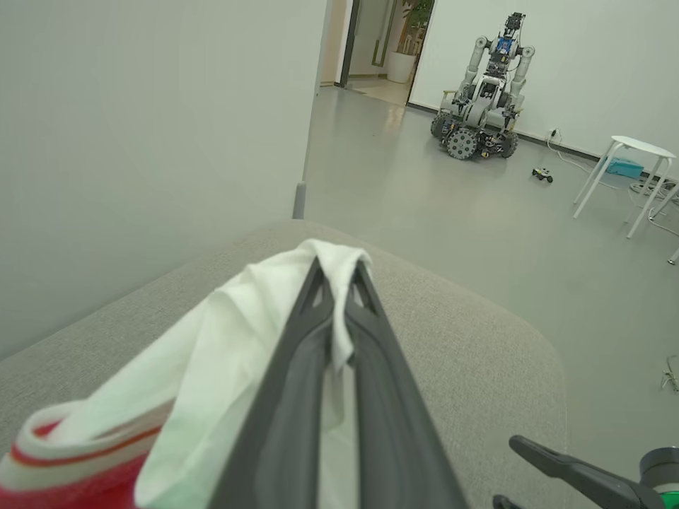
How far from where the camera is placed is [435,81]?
330.5 centimetres

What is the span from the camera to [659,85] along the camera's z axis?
2541 mm

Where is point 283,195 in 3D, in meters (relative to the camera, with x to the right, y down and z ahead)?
(-0.172, -0.183, 1.055)

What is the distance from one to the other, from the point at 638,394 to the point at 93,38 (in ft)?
5.019

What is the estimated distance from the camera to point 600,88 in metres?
2.723

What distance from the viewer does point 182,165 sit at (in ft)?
2.276

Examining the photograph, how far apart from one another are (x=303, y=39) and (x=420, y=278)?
2.174 feet

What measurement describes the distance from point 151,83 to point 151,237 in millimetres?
303

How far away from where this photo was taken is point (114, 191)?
59.3 centimetres

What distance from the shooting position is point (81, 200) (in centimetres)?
54.8

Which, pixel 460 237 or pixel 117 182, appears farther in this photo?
pixel 460 237

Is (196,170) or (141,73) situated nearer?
(141,73)

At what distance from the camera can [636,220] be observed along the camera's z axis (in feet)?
7.181

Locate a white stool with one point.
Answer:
(643, 146)

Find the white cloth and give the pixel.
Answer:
(243, 340)

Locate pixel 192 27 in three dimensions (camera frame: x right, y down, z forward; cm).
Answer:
(-25.9, -40.0, 57.6)

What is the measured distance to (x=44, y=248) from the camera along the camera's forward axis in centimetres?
53.1

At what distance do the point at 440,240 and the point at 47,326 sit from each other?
1.418 meters

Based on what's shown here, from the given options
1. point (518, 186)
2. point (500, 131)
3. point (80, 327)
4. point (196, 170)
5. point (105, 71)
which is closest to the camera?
point (80, 327)
